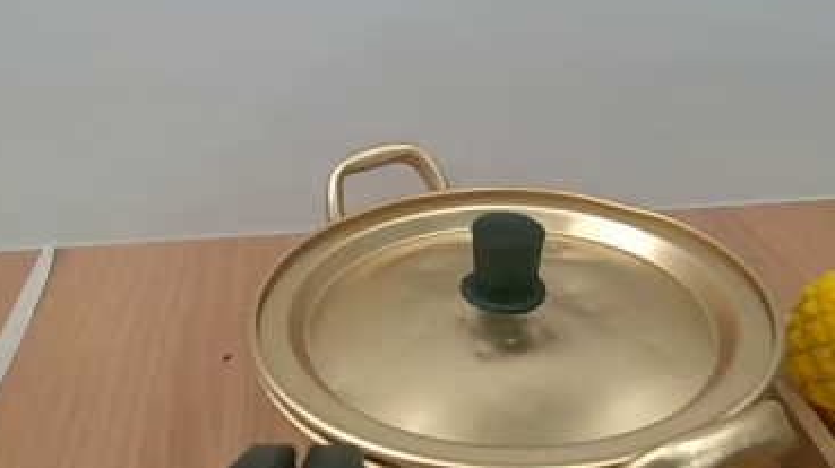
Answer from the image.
how long is the black knob seen at (x=505, y=283)
Use centimeters. Answer: 3.1
distance camera the black knob seen at (x=505, y=283)
Use centimeters. Answer: 27.7
Grasp planning: width of the black knob seen at (x=505, y=283) (centimeters)? Answer: 2.0
From the camera, how far is the pot seen at (x=546, y=362) (centimeters)? Answer: 25.8
